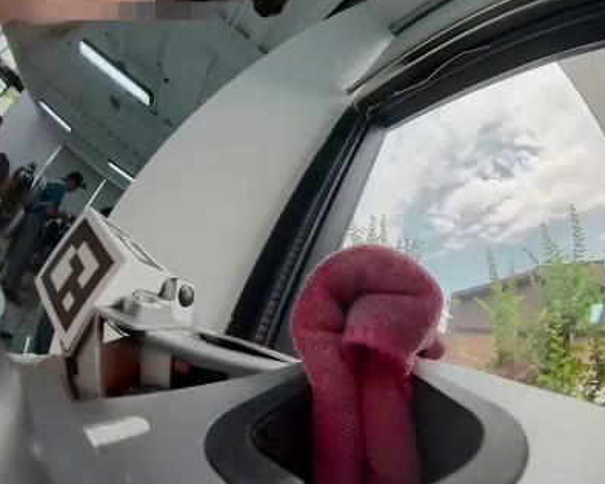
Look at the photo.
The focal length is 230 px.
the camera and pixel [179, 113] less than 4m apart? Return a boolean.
True
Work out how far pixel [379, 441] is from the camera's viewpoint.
0.067m
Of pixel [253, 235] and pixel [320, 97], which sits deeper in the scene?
Pixel [320, 97]
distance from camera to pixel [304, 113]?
0.511m
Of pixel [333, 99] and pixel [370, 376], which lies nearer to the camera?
Pixel [370, 376]
